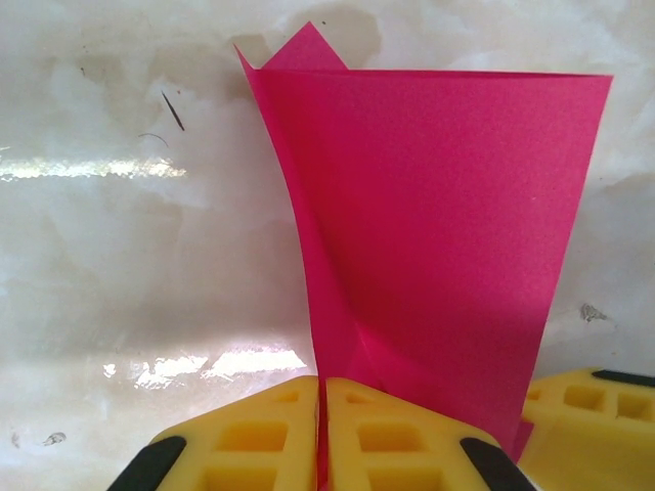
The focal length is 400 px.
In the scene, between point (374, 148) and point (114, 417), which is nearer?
point (374, 148)

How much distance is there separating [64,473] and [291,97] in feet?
0.412

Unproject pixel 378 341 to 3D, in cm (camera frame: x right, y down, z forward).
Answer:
(1.7, 2.7, 11.6)

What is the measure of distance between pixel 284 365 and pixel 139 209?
6.2 cm

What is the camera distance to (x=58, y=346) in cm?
10.9

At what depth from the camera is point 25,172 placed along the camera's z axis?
98 millimetres

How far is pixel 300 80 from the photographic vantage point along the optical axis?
96 millimetres

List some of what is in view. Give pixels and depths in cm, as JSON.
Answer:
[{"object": "paper", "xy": [439, 205], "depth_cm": 9.2}]

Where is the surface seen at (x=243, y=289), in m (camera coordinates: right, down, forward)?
(-0.022, 0.012, 0.116)

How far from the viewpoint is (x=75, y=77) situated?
0.095 metres

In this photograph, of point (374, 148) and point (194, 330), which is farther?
point (194, 330)

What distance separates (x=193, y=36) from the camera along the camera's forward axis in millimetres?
98

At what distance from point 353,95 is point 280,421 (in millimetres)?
70

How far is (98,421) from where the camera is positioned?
0.381 ft

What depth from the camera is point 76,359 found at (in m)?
0.111

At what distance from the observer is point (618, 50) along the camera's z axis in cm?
12.2

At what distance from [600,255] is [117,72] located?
15.9 centimetres
